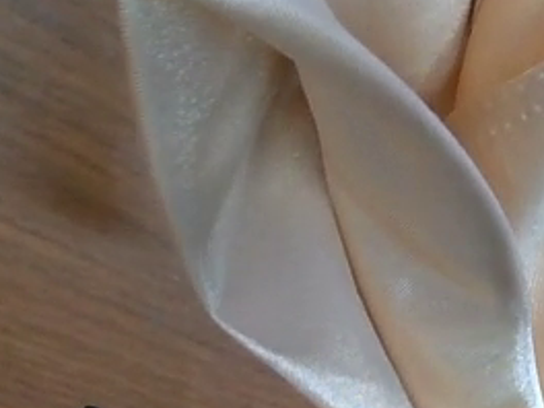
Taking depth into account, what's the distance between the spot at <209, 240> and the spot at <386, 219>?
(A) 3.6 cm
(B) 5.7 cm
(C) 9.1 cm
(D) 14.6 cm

(A) 3.6 cm

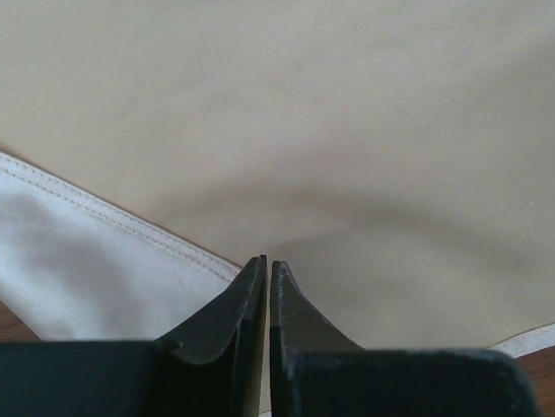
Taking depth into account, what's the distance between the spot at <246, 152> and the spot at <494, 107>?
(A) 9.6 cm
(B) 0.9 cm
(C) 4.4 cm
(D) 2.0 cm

(A) 9.6 cm

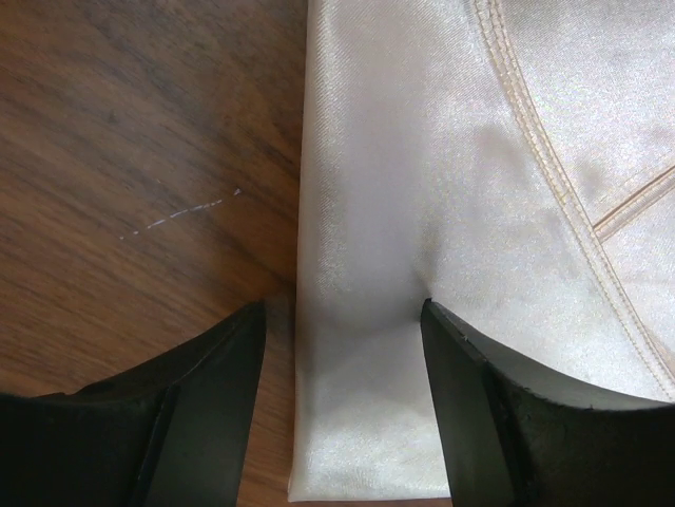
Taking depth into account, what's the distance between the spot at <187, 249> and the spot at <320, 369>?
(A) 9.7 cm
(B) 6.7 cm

(B) 6.7 cm

